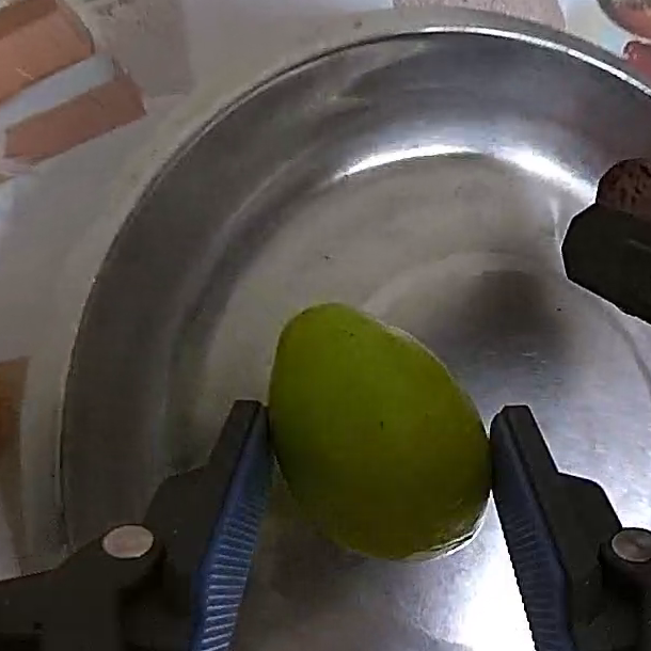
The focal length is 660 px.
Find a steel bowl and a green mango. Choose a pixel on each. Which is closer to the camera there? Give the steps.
Steel bowl: at (192, 222), depth ≈ 14.2 cm
Green mango: at (379, 435), depth ≈ 10.4 cm
Depths: 10.4 < 14.2
Closer: green mango
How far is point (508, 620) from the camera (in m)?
0.152
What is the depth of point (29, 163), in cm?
14.8
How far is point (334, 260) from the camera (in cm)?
16.9
